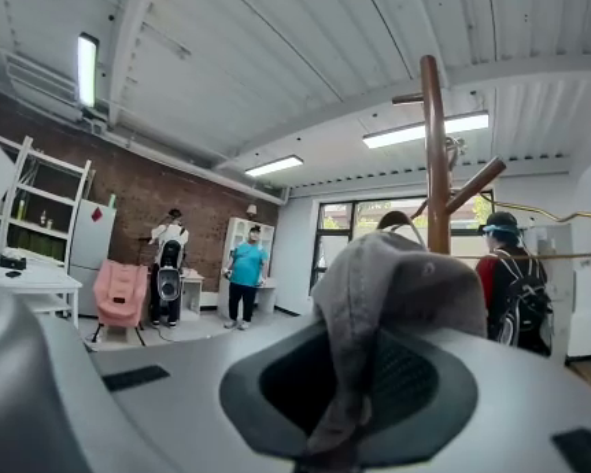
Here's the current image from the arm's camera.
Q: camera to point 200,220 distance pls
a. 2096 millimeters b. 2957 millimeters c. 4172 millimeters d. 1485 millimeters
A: c
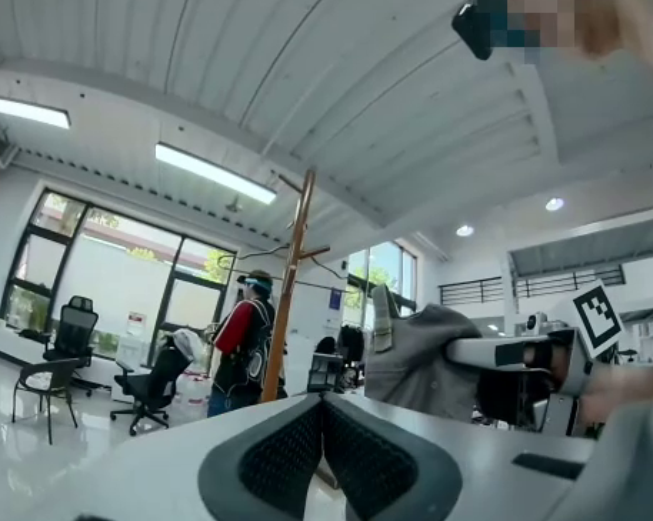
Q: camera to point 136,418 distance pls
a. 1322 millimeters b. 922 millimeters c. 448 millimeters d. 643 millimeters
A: a
